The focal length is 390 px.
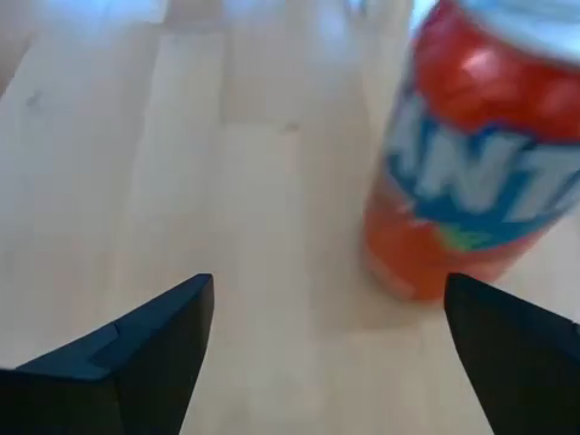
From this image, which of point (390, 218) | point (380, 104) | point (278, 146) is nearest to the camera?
point (390, 218)

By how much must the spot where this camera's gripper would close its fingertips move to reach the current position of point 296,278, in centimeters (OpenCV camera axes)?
(-0.7, 0.8, 7.4)

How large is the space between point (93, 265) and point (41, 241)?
3.2 centimetres

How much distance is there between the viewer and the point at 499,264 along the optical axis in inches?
5.46

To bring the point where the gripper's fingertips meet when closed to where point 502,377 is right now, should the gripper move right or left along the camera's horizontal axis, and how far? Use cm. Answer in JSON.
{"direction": "right", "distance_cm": 3.4}

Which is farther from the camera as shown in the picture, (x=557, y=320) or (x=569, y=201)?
(x=569, y=201)

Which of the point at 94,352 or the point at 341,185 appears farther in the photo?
the point at 341,185

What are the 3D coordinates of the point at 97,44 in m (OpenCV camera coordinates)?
(-0.140, -0.126, 0.282)

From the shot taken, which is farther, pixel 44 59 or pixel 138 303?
pixel 44 59

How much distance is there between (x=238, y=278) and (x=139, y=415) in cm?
11.7

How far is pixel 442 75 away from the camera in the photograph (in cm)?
9.8

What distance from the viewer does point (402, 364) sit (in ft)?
0.536

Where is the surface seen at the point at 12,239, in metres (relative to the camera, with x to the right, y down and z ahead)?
(-0.137, 0.011, 0.192)

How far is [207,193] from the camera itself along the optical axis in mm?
210

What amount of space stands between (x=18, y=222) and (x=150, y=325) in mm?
169

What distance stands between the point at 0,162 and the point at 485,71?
0.245 meters

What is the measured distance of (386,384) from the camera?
0.520 ft

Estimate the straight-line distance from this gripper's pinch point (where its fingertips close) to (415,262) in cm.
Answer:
5.5

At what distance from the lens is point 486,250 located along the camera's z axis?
5.02 inches

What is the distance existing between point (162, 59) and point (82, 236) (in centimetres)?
14.5

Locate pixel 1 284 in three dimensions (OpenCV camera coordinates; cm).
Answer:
(-13.3, 3.1, 17.8)

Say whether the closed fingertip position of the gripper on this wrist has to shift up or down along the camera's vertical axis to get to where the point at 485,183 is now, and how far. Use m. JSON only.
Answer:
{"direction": "up", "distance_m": 0.030}

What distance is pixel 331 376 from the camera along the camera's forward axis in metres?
0.160

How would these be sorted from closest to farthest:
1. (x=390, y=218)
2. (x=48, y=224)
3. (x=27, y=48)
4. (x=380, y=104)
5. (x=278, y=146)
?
(x=390, y=218), (x=48, y=224), (x=278, y=146), (x=380, y=104), (x=27, y=48)

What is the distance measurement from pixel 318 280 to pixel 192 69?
0.175m

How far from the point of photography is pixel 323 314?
0.174m

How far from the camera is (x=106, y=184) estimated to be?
212 millimetres
